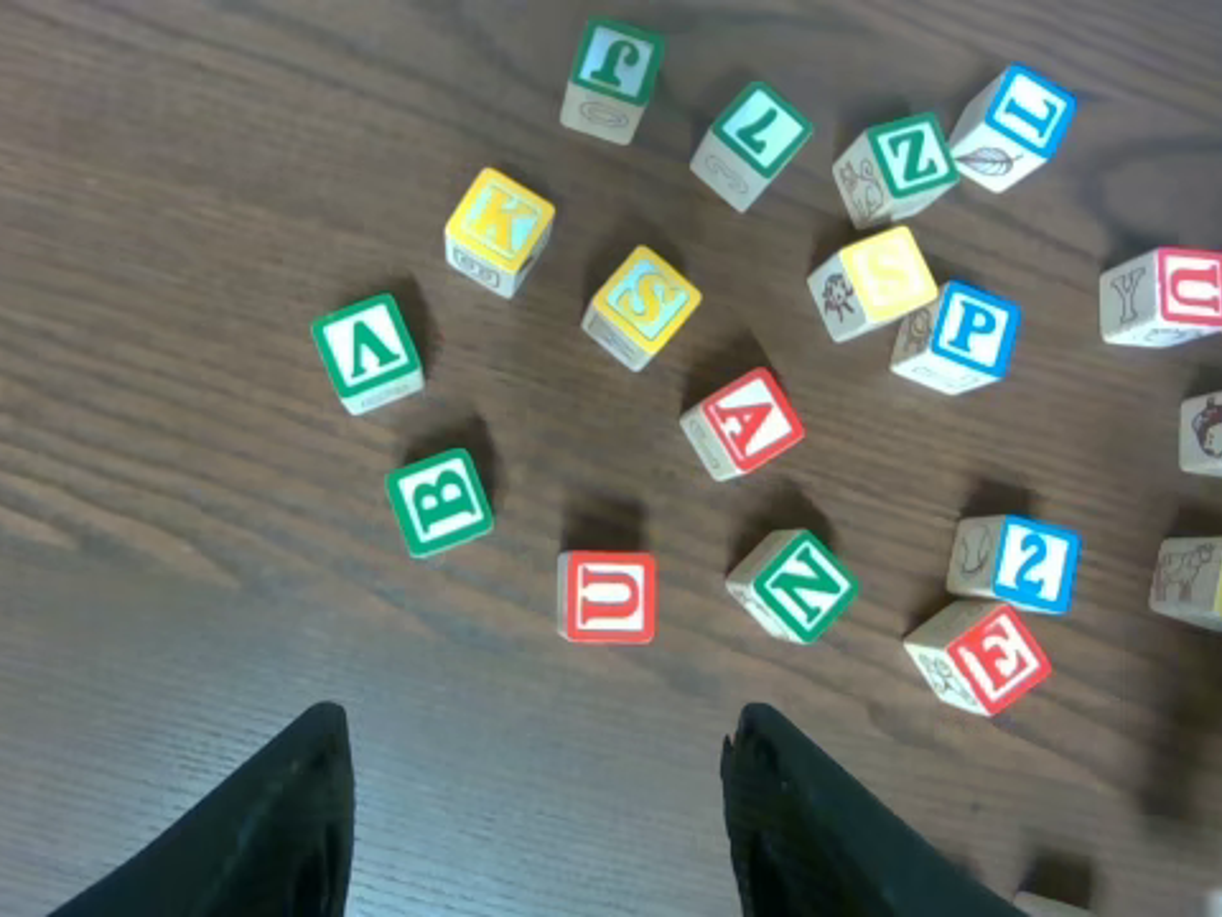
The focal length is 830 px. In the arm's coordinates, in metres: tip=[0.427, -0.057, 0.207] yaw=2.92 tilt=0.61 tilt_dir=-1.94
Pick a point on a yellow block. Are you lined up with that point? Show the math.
Yellow block: pixel (647, 296)
Spot straight below the gripper: (468, 637)
Offset right in the picture ~ 0.060 m
Offset up in the picture ~ 0.121 m
Picture right, in the arm's axes = (cos(yaw), sin(yaw)) = (cos(2.92), sin(2.92)) = (-0.976, 0.220)
Picture up, in the arm's axes = (-sin(yaw), cos(yaw)) = (-0.220, -0.976)
Move = offset right * picture right + offset up * picture up = 0.060 * (-0.976, 0.220) + 0.121 * (-0.220, -0.976) = (-0.085, -0.105) m
Goal = tip + move = (0.427, -0.057) + (-0.085, -0.105) = (0.342, -0.162) m
Distance to move = sqrt((-0.085)**2 + (-0.105)**2) = 0.135 m
Lined up (within 0.02 m)? 0.135 >= 0.02, so no
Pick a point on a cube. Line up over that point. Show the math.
Cube: pixel (502, 220)
Spot straight below the gripper: (468, 637)
Offset right in the picture ~ 0.008 m
Offset up in the picture ~ 0.147 m
Picture right, in the arm's axes = (cos(yaw), sin(yaw)) = (cos(2.92), sin(2.92)) = (-0.976, 0.220)
Picture up, in the arm's axes = (-sin(yaw), cos(yaw)) = (-0.220, -0.976)
Move = offset right * picture right + offset up * picture up = 0.008 * (-0.976, 0.220) + 0.147 * (-0.220, -0.976) = (-0.040, -0.142) m
Goal = tip + move = (0.427, -0.057) + (-0.040, -0.142) = (0.387, -0.199) m
Distance to move = sqrt((-0.040)**2 + (-0.142)**2) = 0.148 m
Lined up to begin with (within 0.02 m)? 0.148 >= 0.02, so no
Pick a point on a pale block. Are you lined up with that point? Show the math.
Pale block: pixel (1164, 291)
Spot straight below the gripper: (468, 637)
Offset right in the picture ~ 0.262 m
Offset up in the picture ~ 0.133 m
Picture right, in the arm's axes = (cos(yaw), sin(yaw)) = (cos(2.92), sin(2.92)) = (-0.976, 0.220)
Picture up, in the arm's axes = (-sin(yaw), cos(yaw)) = (-0.220, -0.976)
Move = offset right * picture right + offset up * picture up = 0.262 * (-0.976, 0.220) + 0.133 * (-0.220, -0.976) = (-0.285, -0.072) m
Goal = tip + move = (0.427, -0.057) + (-0.285, -0.072) = (0.142, -0.129) m
Distance to move = sqrt((-0.285)**2 + (-0.072)**2) = 0.294 m
Lined up (within 0.02 m)? 0.294 >= 0.02, so no
